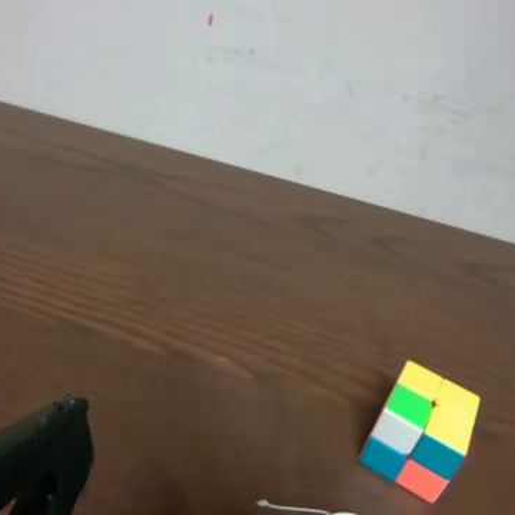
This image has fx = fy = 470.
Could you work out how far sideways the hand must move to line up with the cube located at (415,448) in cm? 6 cm right
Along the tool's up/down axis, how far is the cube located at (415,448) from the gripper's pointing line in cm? 14 cm down
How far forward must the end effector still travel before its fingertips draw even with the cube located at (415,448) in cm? Approx. 12 cm
